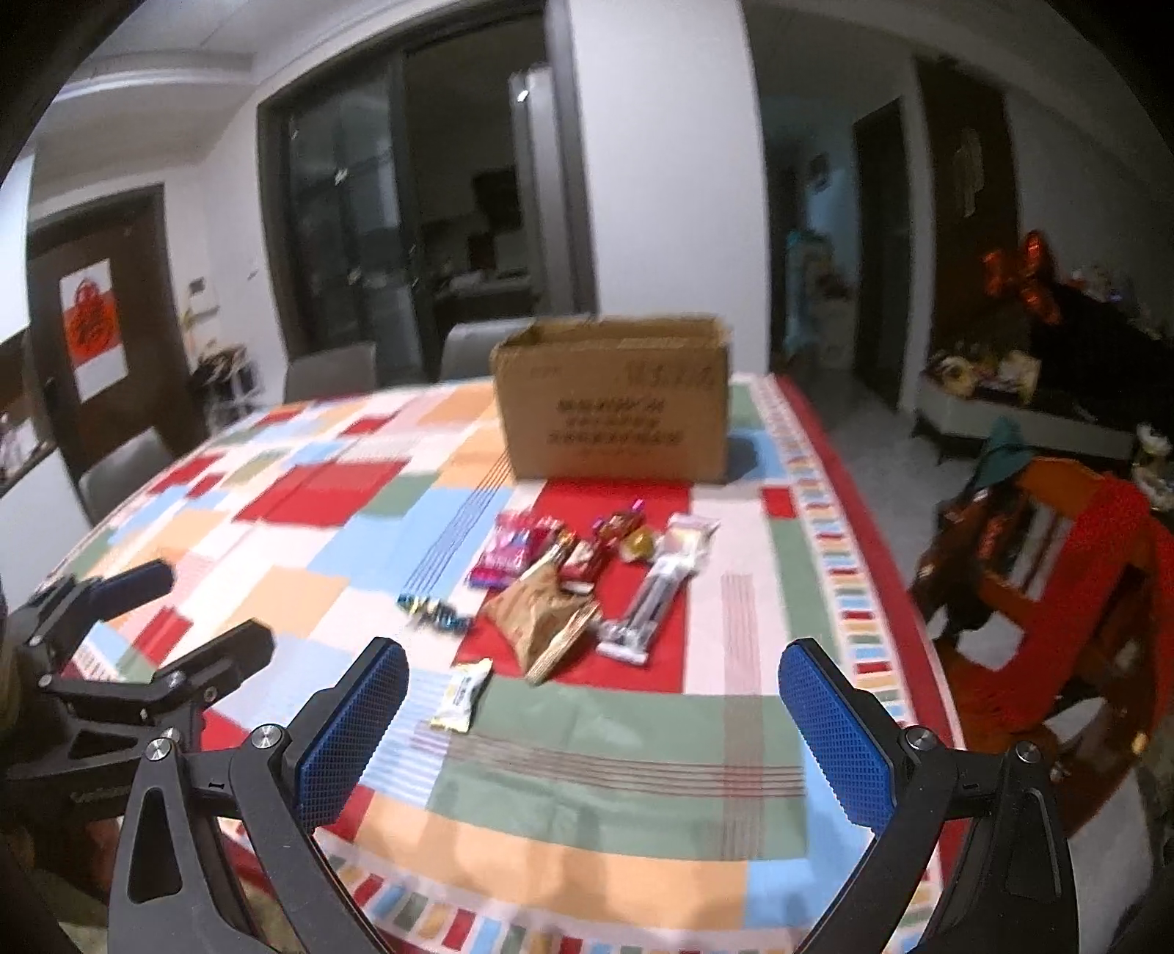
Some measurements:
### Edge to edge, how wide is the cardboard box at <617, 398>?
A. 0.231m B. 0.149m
A. 0.231m

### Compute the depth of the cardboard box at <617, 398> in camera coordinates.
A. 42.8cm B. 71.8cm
A. 42.8cm

